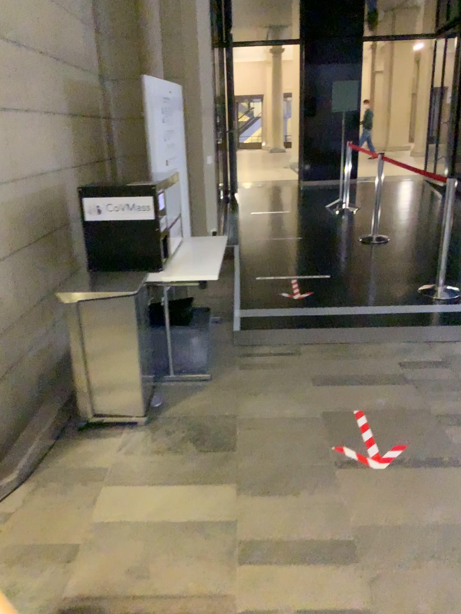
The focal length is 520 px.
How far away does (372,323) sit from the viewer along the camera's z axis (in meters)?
4.03

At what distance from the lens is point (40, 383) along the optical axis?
3.24 meters

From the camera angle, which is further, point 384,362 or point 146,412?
point 384,362

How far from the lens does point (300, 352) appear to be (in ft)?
11.8

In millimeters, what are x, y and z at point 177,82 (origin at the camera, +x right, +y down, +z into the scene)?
(-512, -2173, 4962)

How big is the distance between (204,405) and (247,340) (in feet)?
3.14

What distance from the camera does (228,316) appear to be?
4271 millimetres

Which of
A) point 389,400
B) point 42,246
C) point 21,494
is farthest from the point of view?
point 42,246

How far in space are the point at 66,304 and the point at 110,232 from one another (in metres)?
0.63

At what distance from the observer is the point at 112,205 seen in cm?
299

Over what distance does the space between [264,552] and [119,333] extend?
1263 millimetres

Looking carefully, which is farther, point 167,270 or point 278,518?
point 167,270

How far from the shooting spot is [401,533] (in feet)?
6.54

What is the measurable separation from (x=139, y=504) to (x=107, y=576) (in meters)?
0.37

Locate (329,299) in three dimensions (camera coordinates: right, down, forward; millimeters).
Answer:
(857, -64, 4462)

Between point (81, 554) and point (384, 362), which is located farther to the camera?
point (384, 362)

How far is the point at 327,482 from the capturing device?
2.28m

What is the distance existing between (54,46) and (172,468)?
9.81 feet

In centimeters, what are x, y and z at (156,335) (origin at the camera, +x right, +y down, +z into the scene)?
(-48, 19, 334)

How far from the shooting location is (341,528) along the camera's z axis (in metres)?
2.02

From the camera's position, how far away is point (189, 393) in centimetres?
311

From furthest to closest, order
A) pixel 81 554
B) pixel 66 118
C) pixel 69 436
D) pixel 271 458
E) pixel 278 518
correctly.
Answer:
pixel 66 118 → pixel 69 436 → pixel 271 458 → pixel 278 518 → pixel 81 554

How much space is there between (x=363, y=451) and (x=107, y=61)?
4022 millimetres
